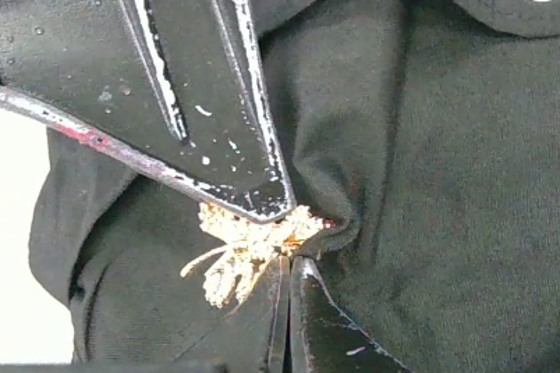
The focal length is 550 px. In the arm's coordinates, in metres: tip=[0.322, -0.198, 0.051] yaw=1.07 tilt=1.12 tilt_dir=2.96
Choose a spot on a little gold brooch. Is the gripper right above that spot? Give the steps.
Little gold brooch: pixel (238, 251)
Spot straight below the gripper: (338, 274)
Gap right in the picture ≈ -0.010 m
Gap up in the picture ≈ 0.005 m
Picture right, in the arm's axes = (cos(yaw), sin(yaw)) = (cos(1.07), sin(1.07)) = (0.480, 0.877)
Picture up, in the arm's axes = (-sin(yaw), cos(yaw)) = (-0.877, 0.480)
Move = gap right × picture right + gap up × picture up = -0.010 × (0.480, 0.877) + 0.005 × (-0.877, 0.480) = (-0.009, -0.006) m
Goal = tip + move = (0.322, -0.198) + (-0.009, -0.006) = (0.313, -0.204) m
Distance to move = √((-0.009)² + (-0.006)²) = 0.011 m
Lined up (within 0.02 m)? 0.011 < 0.02, so yes
